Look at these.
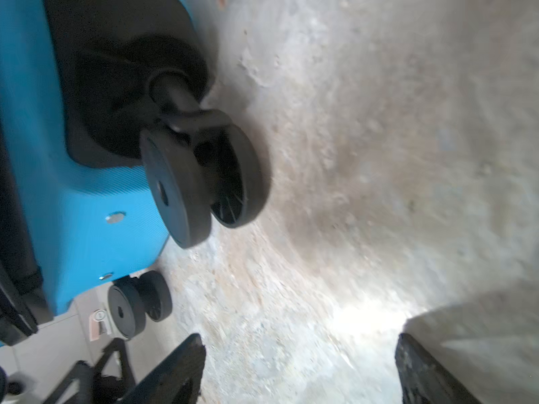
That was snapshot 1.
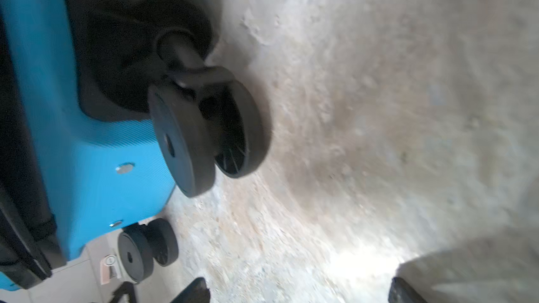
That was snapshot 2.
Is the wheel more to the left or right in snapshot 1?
left

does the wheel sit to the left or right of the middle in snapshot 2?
left

